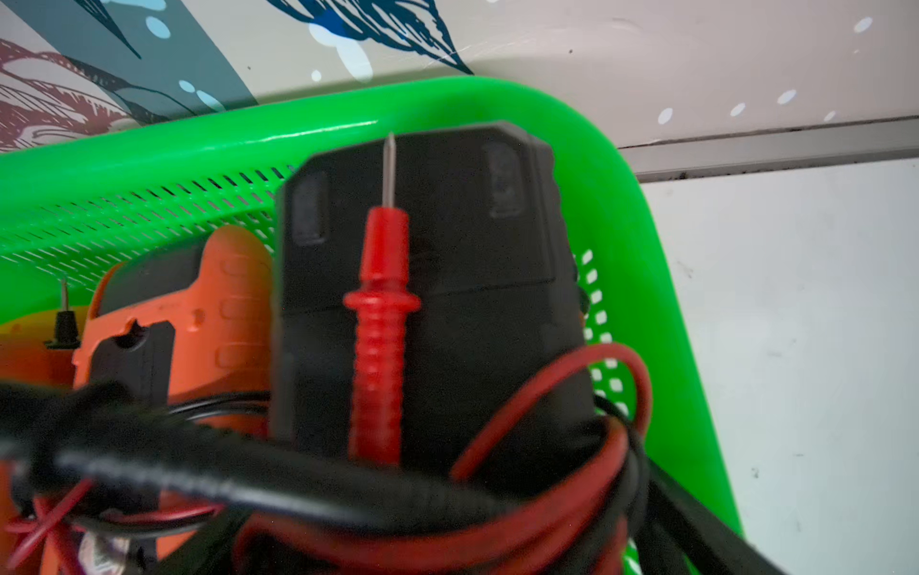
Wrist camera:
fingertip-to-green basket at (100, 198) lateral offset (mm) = left 165
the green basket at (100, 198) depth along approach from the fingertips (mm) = 83
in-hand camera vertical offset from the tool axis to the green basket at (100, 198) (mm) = up 55
